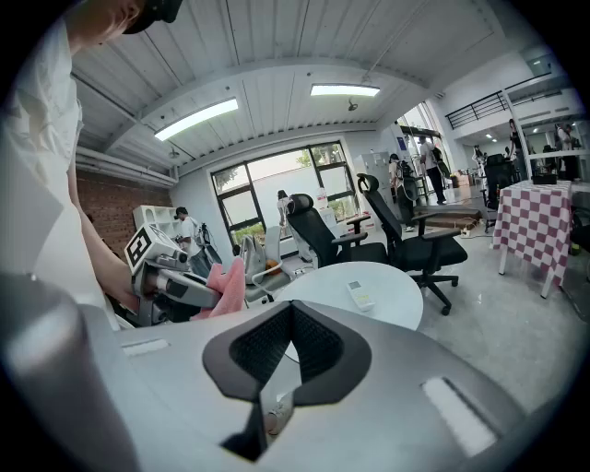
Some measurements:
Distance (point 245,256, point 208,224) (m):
2.441
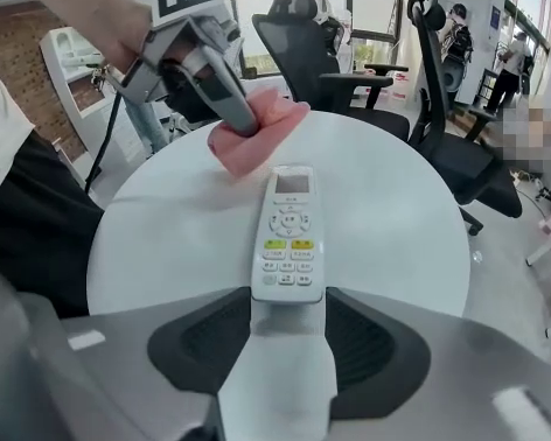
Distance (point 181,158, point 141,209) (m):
0.116
